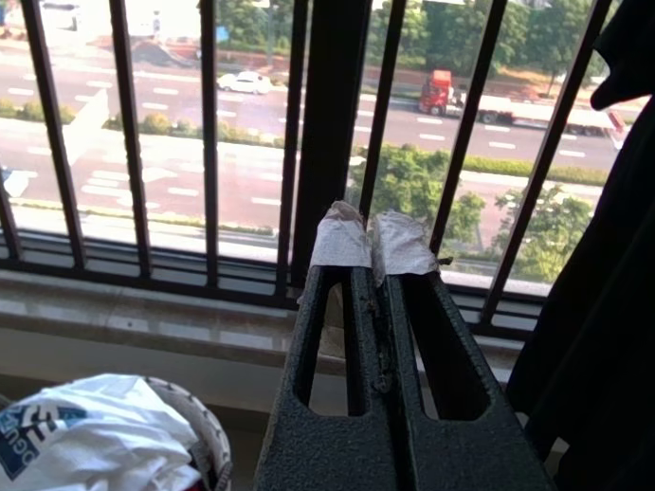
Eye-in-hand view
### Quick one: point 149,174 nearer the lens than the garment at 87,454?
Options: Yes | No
No

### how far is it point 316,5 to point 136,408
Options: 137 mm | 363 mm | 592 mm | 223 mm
592 mm

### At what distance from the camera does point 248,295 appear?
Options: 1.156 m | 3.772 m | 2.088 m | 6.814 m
1.156 m

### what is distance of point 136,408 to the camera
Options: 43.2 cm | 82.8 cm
82.8 cm

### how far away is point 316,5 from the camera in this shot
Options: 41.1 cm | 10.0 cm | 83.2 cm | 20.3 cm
83.2 cm

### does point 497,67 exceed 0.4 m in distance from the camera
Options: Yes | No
Yes

